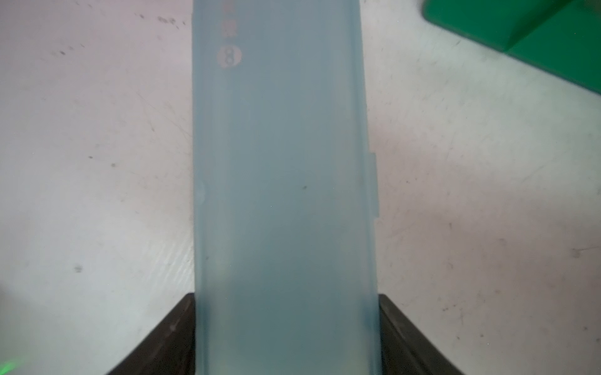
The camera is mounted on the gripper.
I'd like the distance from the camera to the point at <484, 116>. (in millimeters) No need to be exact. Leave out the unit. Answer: 122
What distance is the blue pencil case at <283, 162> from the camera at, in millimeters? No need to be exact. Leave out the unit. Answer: 103
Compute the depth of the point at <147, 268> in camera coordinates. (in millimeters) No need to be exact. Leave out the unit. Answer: 118
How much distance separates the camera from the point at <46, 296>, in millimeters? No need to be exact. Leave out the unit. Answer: 118
